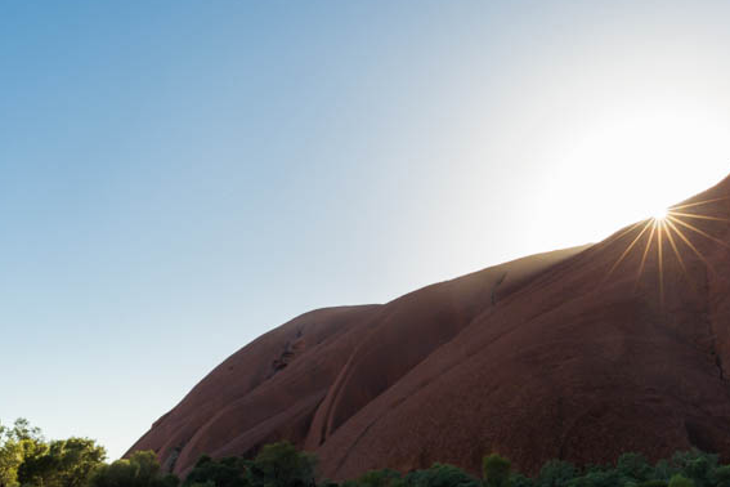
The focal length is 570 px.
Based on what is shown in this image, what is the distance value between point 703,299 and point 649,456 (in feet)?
88.8

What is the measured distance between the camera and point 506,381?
6945 cm

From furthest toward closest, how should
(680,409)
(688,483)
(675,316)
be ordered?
(675,316)
(680,409)
(688,483)

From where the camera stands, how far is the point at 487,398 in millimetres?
69360

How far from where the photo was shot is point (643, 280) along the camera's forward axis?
75638 millimetres

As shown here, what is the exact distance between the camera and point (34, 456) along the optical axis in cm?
6715

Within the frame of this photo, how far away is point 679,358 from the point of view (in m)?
63.7

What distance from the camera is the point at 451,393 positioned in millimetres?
74474

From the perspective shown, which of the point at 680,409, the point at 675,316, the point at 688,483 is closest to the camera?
the point at 688,483

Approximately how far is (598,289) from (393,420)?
111ft

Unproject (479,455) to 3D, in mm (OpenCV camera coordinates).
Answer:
(13087, 24172, 63774)

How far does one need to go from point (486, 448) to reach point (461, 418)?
6.52 metres

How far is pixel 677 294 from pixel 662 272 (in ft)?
15.0

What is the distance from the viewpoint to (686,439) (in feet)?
174

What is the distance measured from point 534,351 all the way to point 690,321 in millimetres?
19027

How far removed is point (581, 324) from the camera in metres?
71.7

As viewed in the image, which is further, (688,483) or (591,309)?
(591,309)

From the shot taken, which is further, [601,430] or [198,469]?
[198,469]

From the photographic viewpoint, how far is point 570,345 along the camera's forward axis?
2705 inches

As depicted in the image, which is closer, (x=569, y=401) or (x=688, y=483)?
(x=688, y=483)

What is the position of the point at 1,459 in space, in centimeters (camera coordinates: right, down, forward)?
(-3563, 2124, 5591)

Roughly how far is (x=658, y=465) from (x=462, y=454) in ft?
76.3

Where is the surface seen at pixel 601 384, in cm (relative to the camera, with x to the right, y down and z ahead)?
(2603, 1552, 6146)
